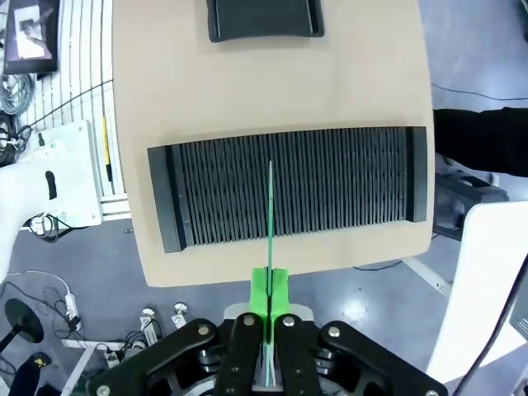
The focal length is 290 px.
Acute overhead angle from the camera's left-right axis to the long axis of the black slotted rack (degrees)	5°
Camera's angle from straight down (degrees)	13°
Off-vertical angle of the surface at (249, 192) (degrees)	87°
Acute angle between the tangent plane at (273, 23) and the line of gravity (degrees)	89°
